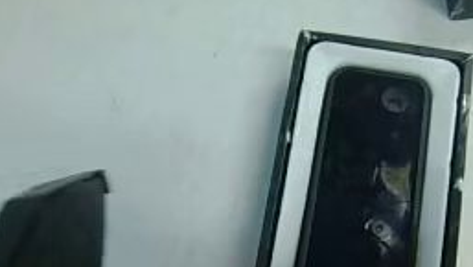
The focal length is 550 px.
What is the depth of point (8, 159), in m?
0.16
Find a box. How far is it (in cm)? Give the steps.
Pixel: (357, 245)
Endpoints: (270, 196), (456, 221)
Size in pixels = √((456 - 270)² + (221 - 196)²) = 188 px
Real size ≈ 4.8 cm
Distance = focal length × real size / size in pixels = 550 × 4.8 / 188 = 14.0 cm
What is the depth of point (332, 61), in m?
0.15
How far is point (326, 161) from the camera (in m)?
0.14
